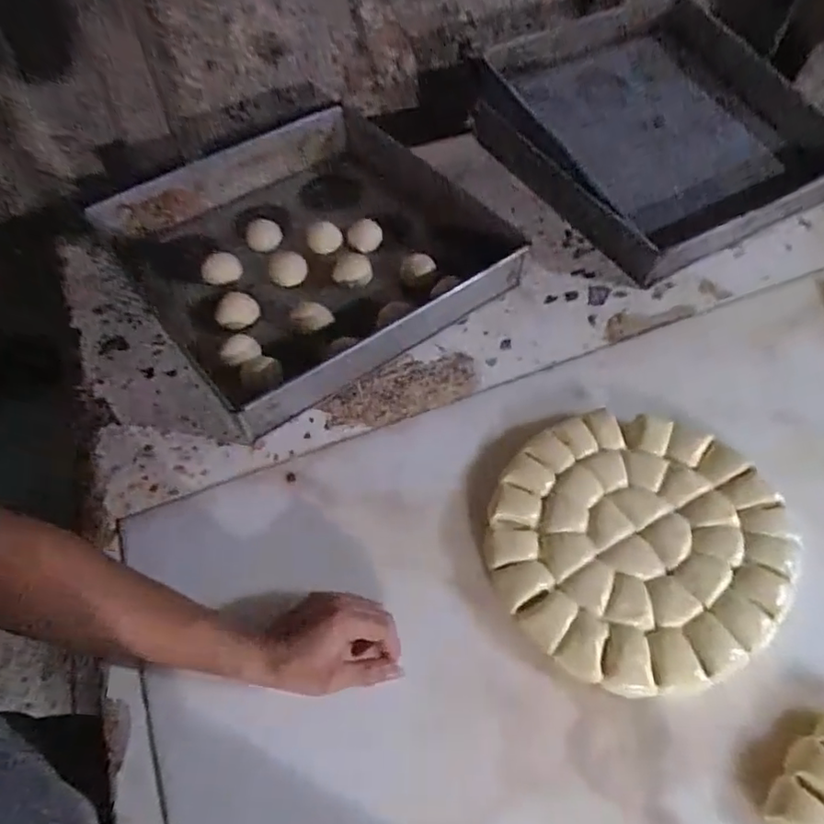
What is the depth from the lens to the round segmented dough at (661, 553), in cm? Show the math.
Opposite edges: (483, 549), (800, 549)
Actual span parallel to the image plane ≈ 29.8 cm
Span in pixels = 800 - 483 = 317 px
Focal length ≈ 610 px
Depth = focal length * actual span / span in pixels = 610 * 29.8 / 317 = 57.3 cm
